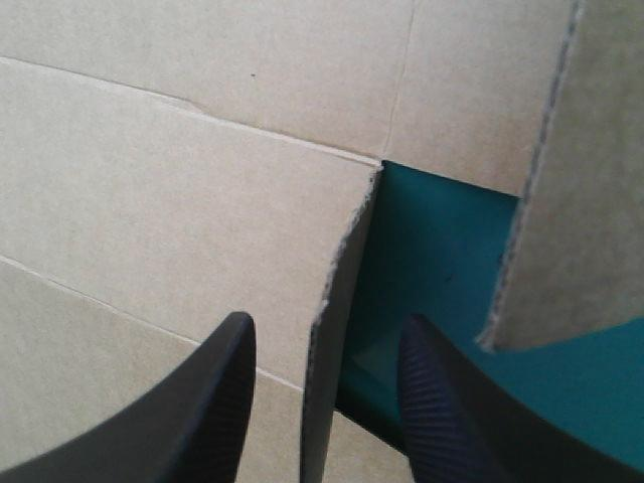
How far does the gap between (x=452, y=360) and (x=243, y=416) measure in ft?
0.155

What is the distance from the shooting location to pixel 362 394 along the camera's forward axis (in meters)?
0.206

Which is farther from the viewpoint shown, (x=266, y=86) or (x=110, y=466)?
(x=266, y=86)

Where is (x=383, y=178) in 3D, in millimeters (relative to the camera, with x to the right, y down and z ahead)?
(22, -14, 171)

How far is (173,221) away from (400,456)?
13.7 cm

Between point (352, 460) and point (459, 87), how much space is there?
162mm

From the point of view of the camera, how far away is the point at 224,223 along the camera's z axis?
0.674ft

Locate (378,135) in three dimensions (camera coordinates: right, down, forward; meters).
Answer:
(0.019, -0.028, 0.166)

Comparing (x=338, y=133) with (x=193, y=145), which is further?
(x=193, y=145)

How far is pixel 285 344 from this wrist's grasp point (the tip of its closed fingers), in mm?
94

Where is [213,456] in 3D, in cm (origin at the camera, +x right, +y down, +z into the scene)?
(-1.8, 4.0, 8.5)

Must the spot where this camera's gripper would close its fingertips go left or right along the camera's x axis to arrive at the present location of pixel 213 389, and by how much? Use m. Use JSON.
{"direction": "left", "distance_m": 0.019}

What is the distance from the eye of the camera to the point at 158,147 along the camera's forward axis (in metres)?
0.207

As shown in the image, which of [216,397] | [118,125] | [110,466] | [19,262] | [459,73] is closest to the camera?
[110,466]

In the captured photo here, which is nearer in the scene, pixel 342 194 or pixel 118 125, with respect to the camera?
pixel 342 194

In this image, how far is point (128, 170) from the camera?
0.714 ft

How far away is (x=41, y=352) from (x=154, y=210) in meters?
0.136

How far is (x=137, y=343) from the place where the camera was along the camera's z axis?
251 millimetres

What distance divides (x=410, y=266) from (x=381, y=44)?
76 mm

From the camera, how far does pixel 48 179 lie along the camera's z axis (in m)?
0.241

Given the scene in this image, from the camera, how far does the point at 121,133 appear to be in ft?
0.699

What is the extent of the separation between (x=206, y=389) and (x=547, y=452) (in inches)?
2.05

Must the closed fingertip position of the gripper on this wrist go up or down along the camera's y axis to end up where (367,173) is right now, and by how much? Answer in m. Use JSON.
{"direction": "up", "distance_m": 0.048}

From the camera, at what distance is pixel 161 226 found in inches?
8.67

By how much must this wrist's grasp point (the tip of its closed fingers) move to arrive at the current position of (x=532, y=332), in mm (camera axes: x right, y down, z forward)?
(32, -14, -44)

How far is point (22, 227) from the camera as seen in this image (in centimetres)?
26.0

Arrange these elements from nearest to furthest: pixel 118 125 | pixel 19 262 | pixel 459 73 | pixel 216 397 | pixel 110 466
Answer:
pixel 110 466
pixel 216 397
pixel 459 73
pixel 118 125
pixel 19 262
